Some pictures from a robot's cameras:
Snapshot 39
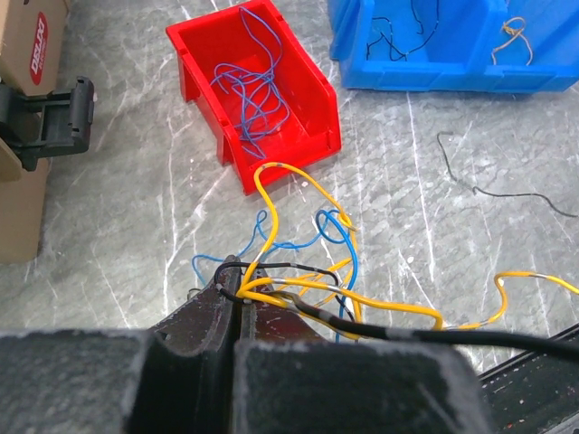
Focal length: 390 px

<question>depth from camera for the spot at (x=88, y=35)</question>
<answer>About 450 millimeters.</answer>
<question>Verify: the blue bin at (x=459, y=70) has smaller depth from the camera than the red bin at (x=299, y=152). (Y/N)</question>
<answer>N.</answer>
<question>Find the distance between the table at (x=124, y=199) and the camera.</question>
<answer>About 396 millimeters.</answer>
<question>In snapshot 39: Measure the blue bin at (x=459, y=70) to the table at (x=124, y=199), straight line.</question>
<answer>About 406 millimeters.</answer>
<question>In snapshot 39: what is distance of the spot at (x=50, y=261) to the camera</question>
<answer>About 361 millimeters.</answer>
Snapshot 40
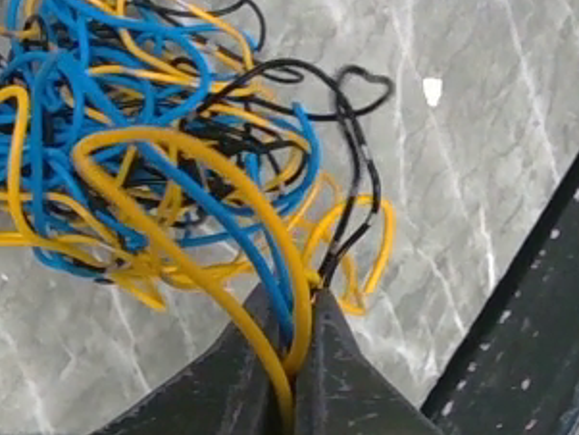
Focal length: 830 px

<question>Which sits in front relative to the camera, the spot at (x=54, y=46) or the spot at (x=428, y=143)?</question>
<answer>The spot at (x=54, y=46).</answer>
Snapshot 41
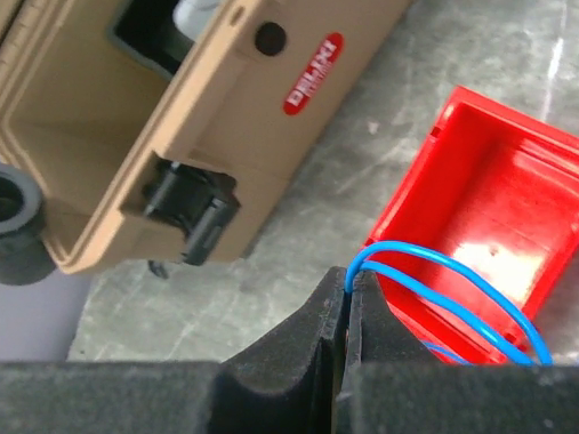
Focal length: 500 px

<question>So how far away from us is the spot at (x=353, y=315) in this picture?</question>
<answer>About 101 millimeters.</answer>
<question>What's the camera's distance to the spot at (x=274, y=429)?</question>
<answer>About 48 millimeters.</answer>
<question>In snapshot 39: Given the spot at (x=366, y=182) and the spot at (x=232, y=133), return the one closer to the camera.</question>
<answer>The spot at (x=232, y=133).</answer>
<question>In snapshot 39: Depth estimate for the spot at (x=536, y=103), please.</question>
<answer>About 551 millimeters.</answer>
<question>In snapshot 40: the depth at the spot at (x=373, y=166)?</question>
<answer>About 274 millimeters.</answer>
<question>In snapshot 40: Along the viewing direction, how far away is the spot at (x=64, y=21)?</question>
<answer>About 183 millimeters.</answer>
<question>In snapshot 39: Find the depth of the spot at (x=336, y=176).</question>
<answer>About 453 millimeters.</answer>
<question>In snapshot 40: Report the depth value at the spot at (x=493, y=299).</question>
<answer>About 314 millimeters.</answer>
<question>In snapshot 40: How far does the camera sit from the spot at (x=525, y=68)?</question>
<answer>About 311 millimeters.</answer>
